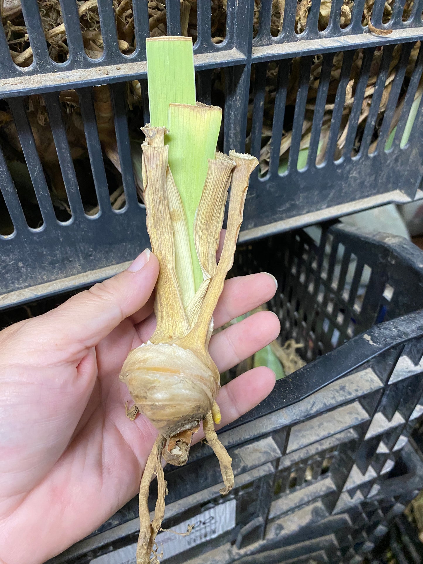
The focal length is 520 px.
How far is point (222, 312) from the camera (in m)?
0.319
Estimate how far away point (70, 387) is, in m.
0.248
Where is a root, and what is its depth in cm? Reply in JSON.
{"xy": [219, 453], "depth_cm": 24.0}
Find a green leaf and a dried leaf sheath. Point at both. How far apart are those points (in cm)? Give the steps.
Green leaf: at (191, 159), depth ≈ 25.9 cm
Dried leaf sheath: at (224, 261), depth ≈ 27.4 cm
Offset in the image plane ≈ 5.3 cm
Depth offset = 27.4 - 25.9 = 1.5 cm
Total distance = sqrt(offset in the image plane^2 + depth offset^2) = sqrt(5.3^2 + 1.5^2) = 5.5 cm
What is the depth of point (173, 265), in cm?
26.7
